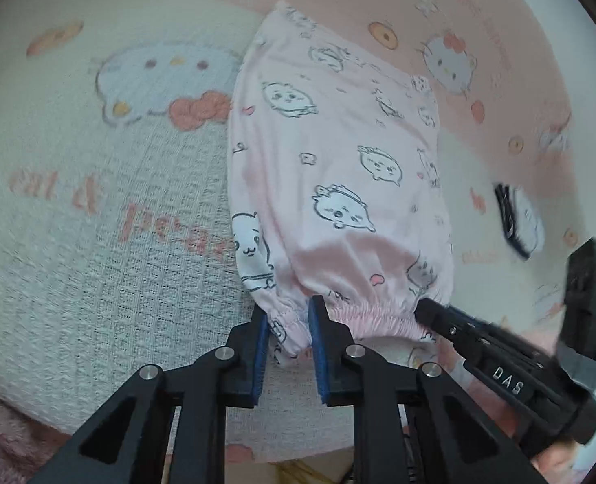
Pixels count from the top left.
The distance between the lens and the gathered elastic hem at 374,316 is 12.8 centimetres.
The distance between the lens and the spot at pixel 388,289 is 13.7 centimetres.
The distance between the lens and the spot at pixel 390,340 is 14.8 centimetres.
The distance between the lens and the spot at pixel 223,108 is 15.5 centimetres.
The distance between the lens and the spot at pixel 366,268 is 13.1 centimetres.
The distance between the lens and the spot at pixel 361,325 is 12.2 centimetres.
